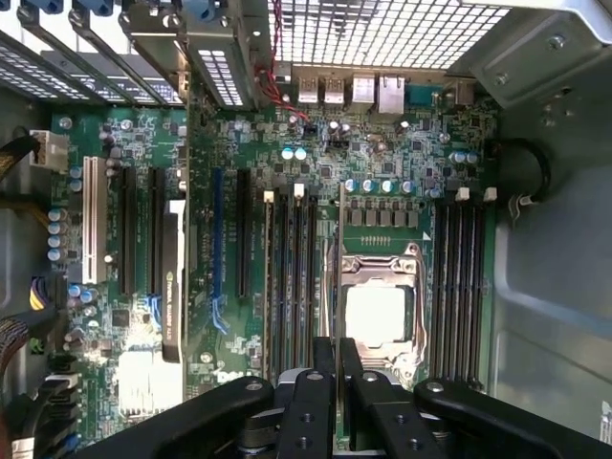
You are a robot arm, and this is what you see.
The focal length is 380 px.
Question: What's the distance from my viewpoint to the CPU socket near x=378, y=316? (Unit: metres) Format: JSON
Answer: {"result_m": 0.270}

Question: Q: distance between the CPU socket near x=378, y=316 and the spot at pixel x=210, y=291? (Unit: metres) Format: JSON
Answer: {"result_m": 0.119}

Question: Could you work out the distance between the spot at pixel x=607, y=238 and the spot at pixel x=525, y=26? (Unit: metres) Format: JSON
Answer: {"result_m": 0.108}

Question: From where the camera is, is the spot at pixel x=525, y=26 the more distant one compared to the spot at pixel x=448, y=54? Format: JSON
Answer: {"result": false}

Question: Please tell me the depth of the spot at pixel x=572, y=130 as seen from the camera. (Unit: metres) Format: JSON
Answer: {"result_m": 0.205}

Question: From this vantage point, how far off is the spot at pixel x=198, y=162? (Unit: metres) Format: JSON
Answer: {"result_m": 0.213}

